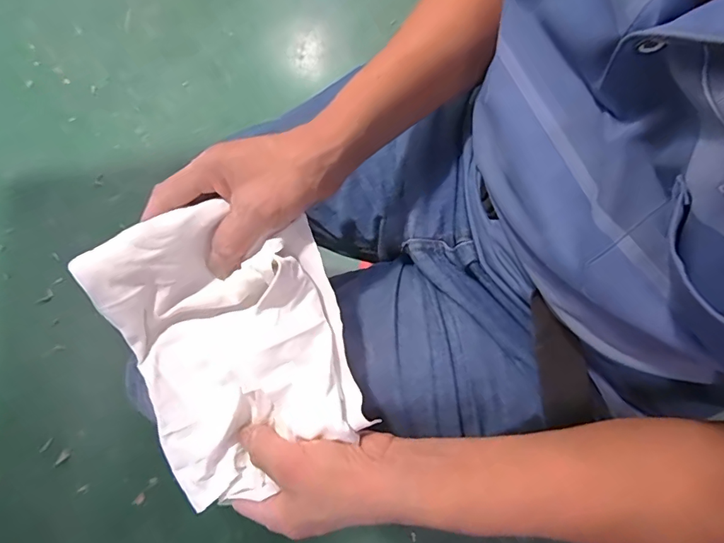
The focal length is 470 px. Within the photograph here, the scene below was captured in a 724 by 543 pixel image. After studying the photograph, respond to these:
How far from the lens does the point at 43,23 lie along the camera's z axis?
119.6 centimetres

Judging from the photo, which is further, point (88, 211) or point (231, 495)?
point (88, 211)

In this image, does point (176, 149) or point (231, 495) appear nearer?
point (231, 495)

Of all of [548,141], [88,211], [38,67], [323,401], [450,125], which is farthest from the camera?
[38,67]

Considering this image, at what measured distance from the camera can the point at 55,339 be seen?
0.949 metres

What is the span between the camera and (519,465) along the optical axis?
286 mm

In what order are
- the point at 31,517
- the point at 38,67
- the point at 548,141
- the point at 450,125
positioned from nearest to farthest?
the point at 548,141 → the point at 450,125 → the point at 31,517 → the point at 38,67

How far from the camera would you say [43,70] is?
1169 millimetres

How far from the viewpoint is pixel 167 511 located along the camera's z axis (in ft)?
2.740

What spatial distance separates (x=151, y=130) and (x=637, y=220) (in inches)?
45.56

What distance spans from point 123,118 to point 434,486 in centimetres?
115.4

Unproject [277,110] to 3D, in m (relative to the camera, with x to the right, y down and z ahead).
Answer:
(-0.230, -0.439, 1.282)

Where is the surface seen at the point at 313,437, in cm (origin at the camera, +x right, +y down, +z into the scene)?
(-3.2, 10.8, 30.4)

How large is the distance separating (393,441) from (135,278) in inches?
7.99

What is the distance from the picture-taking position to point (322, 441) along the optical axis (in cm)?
30.3

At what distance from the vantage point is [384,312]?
1.186 ft

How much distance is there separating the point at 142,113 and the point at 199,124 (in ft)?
0.430

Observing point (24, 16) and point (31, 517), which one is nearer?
point (31, 517)

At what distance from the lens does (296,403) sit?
310mm

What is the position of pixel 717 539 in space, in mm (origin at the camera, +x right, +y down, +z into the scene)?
(188, 142, 248)

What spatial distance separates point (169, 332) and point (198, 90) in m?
1.032

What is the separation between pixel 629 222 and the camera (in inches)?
9.43
